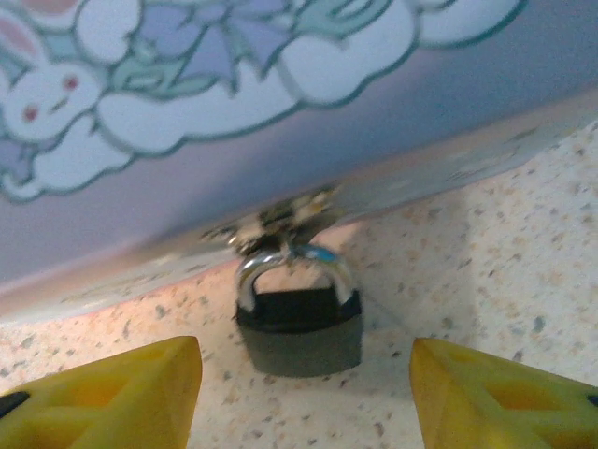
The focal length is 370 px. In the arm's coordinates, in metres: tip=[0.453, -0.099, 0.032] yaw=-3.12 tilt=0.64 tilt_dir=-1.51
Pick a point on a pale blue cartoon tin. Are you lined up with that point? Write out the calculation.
Pale blue cartoon tin: at (280, 113)
Spot straight below the gripper: (303, 357)
Error right in the picture ≈ -0.001 m
Error up in the picture ≈ 0.039 m
Picture right, in the arm's axes = (cos(yaw), sin(yaw)) = (cos(-3.12), sin(-3.12)) = (-1.000, -0.022)
Picture up, in the arm's axes = (-sin(yaw), cos(yaw)) = (0.022, -1.000)
Move = error right · picture right + error up · picture up = -0.001 · (-1.000, -0.022) + 0.039 · (0.022, -1.000) = (0.002, -0.039) m
Goal = tip + move = (0.453, -0.099) + (0.002, -0.039) = (0.455, -0.138) m
Length of the move = √(0.002² + (-0.039)²) = 0.039 m
Lined up (within 0.02 m)? 0.039 ≥ 0.02, so no
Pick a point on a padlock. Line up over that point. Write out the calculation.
Padlock: at (299, 332)
Spot straight below the gripper: (303, 357)
Error right in the picture ≈ -0.001 m
Error up in the picture ≈ 0.007 m
Picture right, in the arm's axes = (cos(yaw), sin(yaw)) = (cos(-3.12), sin(-3.12)) = (-1.000, -0.022)
Picture up, in the arm's axes = (-sin(yaw), cos(yaw)) = (0.022, -1.000)
Move = error right · picture right + error up · picture up = -0.001 · (-1.000, -0.022) + 0.007 · (0.022, -1.000) = (0.001, -0.007) m
Goal = tip + move = (0.453, -0.099) + (0.001, -0.007) = (0.454, -0.106) m
Length of the move = √(0.001² + (-0.007)²) = 0.007 m
Lined up to begin with (within 0.02 m)? 0.007 < 0.02, so yes
